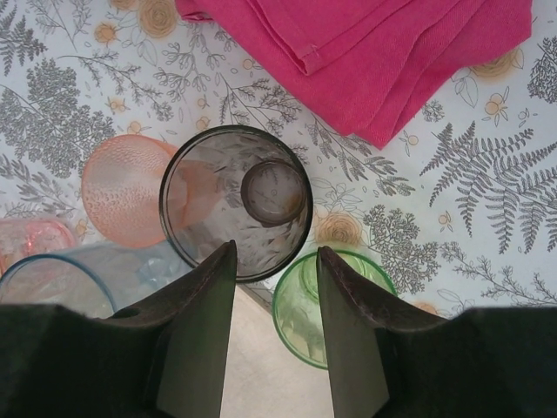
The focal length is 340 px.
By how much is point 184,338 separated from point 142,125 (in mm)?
303

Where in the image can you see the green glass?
(296, 305)

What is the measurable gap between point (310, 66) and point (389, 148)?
0.10 metres

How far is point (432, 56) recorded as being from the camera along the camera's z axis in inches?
10.42

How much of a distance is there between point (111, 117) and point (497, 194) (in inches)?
14.13

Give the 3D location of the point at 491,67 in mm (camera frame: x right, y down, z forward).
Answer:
(173, -115, 278)

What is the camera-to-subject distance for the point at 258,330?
0.33 m

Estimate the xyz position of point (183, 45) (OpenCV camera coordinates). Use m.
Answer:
(-0.090, -0.149, 0.314)

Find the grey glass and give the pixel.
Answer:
(235, 200)

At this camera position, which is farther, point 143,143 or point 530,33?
point 530,33

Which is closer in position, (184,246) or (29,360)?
(29,360)

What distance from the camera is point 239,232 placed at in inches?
12.56

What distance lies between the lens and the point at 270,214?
0.32m

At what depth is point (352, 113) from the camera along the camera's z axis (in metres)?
0.27

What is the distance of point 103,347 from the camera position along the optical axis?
0.141 ft

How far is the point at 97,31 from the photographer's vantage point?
32.5 centimetres

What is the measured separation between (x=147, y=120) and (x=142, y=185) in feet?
0.39

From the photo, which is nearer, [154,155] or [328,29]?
[154,155]

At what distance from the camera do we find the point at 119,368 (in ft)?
0.16
